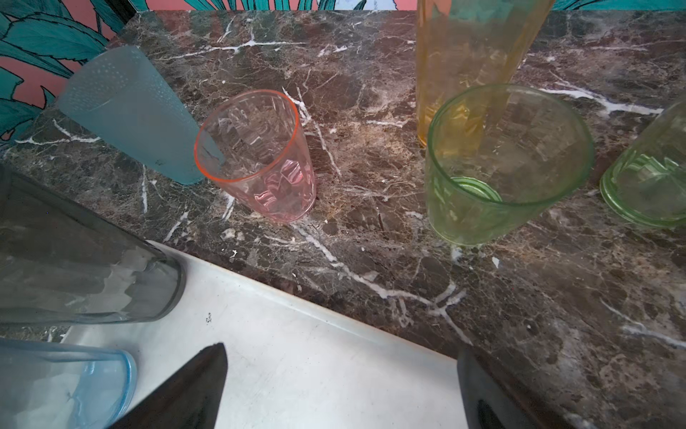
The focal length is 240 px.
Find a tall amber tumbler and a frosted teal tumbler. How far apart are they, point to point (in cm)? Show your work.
Tall amber tumbler: at (475, 36), depth ~ 14.4 cm
Frosted teal tumbler: at (118, 97), depth ~ 19.3 cm
Difference in the image plane ~ 25.9 cm
Depth difference = 19.3 - 14.4 = 4.9 cm
Total distance = sqrt(difference in the image plane**2 + depth difference**2) = sqrt(25.9**2 + 4.9**2) = 26.4 cm
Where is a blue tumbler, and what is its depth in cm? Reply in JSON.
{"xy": [68, 386], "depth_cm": 16.5}
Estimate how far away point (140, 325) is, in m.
0.23
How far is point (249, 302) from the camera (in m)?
0.22
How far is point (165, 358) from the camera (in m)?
0.21
